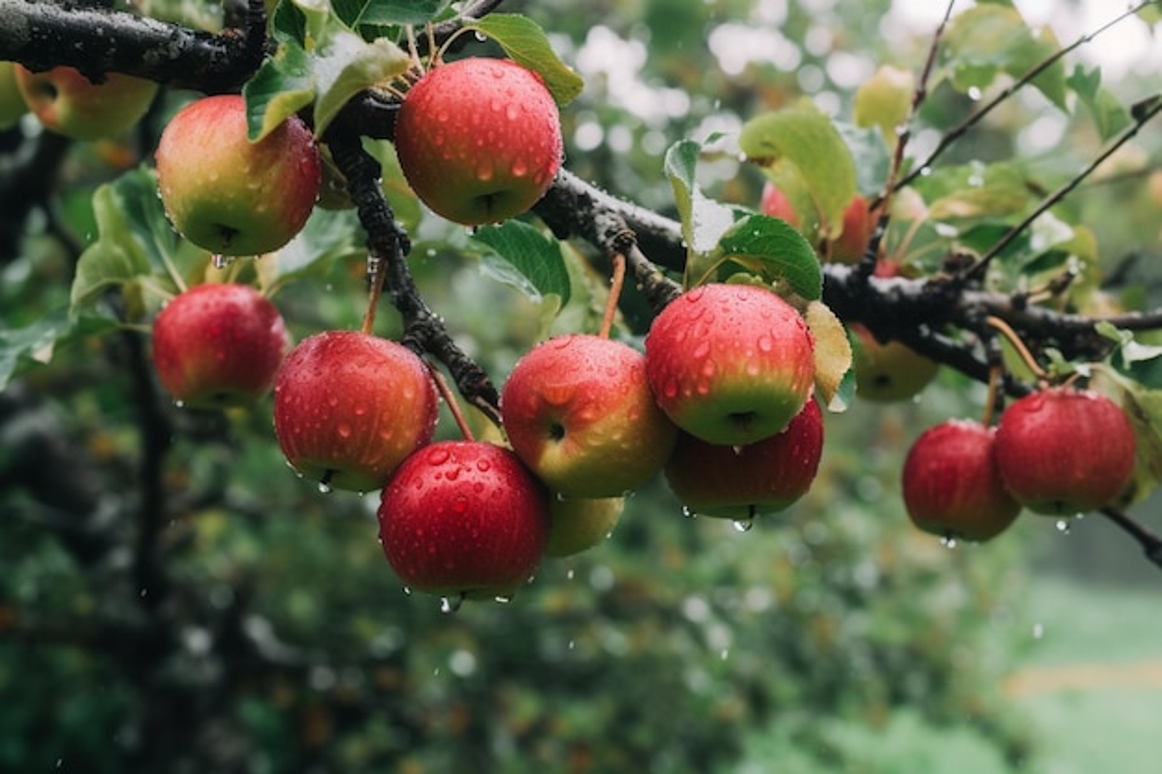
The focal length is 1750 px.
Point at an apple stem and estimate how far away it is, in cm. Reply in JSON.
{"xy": [613, 294], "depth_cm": 69.4}
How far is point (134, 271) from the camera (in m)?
0.926
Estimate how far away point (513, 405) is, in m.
0.695
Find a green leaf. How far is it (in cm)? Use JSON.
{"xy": [129, 240], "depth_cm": 93.4}
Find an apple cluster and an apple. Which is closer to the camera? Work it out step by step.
Apple cluster: at (1019, 464), depth ≈ 82.3 cm
Apple: at (585, 416), depth ≈ 67.0 cm
Comparison: 67.0 < 82.3
Answer: apple
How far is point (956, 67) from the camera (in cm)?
99.1
